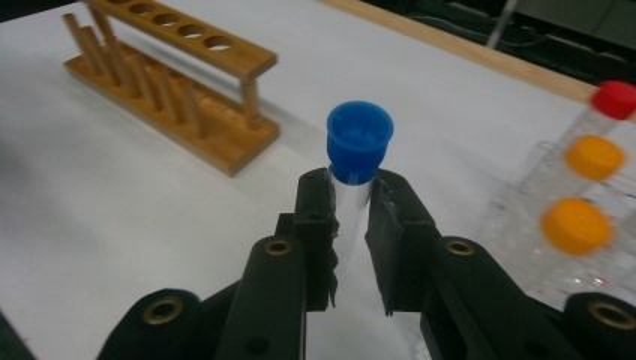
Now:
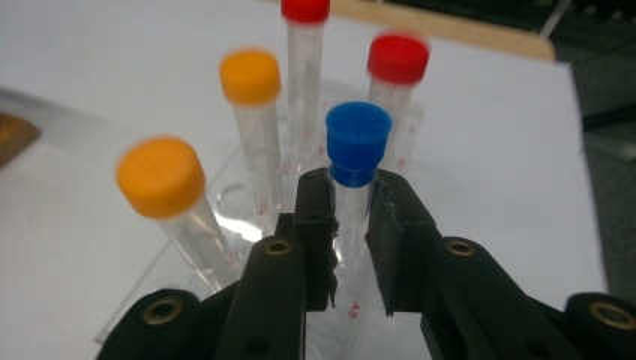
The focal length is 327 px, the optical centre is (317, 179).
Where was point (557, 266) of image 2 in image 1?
out of view
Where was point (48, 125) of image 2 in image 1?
[285, 129]
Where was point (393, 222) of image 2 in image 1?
on the gripper
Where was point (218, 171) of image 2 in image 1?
[426, 200]
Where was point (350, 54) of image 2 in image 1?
[529, 117]
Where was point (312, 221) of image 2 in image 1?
on the gripper
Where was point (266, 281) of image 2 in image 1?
on the gripper
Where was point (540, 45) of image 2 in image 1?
out of view
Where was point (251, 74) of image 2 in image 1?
[606, 158]
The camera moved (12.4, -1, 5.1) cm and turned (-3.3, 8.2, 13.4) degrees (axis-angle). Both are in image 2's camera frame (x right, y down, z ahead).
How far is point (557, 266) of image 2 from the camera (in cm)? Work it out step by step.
In image 1: out of view, so can't triangulate
Estimated depth ≈ 20.0 cm
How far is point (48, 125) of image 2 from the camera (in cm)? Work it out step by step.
In image 1: (285, 129)
Lens distortion: small
Without the rotation = (285, 129) rotated by (3.3, -8.2, -13.4) degrees = (223, 123)
Disparity in x = 223 - 48 = 175 px
Pixels from centre = 223 - 317 = -94 px
Depth = (focal length · move right - pixels from centre · move ahead) / disparity = (327 · 12.4 - (-94) · 5.1) / 175 = (4054.8 - (-479.4)) / 175 = 4534.2 / 175 = 25.9 cm
